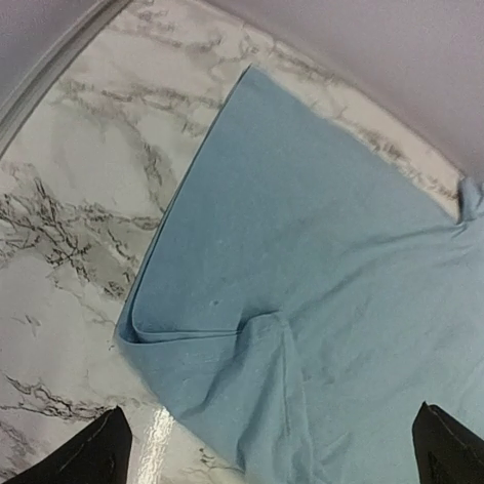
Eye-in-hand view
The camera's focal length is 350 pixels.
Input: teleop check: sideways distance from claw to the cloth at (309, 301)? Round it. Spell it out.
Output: four centimetres to the right
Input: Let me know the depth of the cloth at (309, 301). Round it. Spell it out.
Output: thirty-three centimetres
